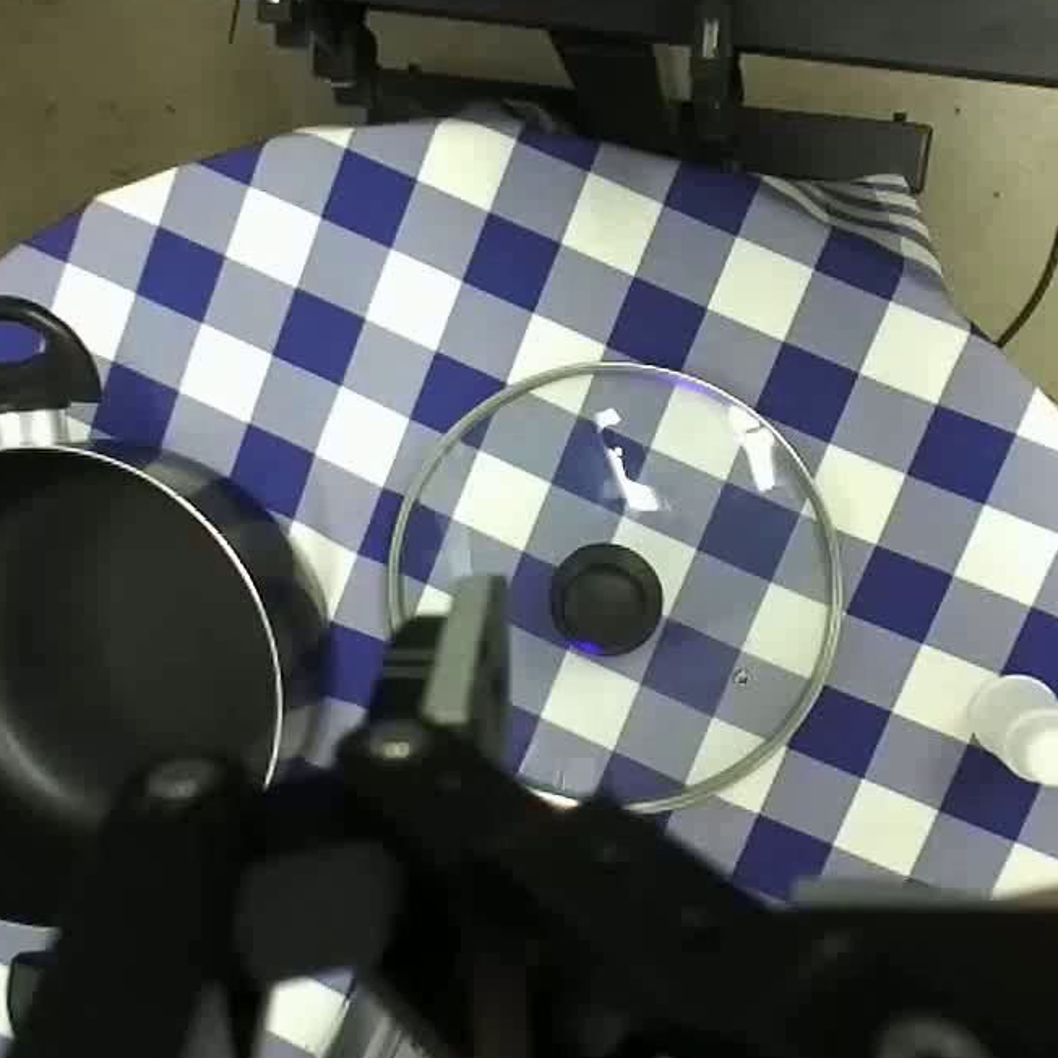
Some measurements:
The camera depth at the white bottle is 54.4 centimeters.
In reality, the black knob is 5.6 centimeters wide.
Straight-line distance, the white bottle at pixel (1027, 729) to the black knob at pixel (604, 597): 20.4 centimeters.
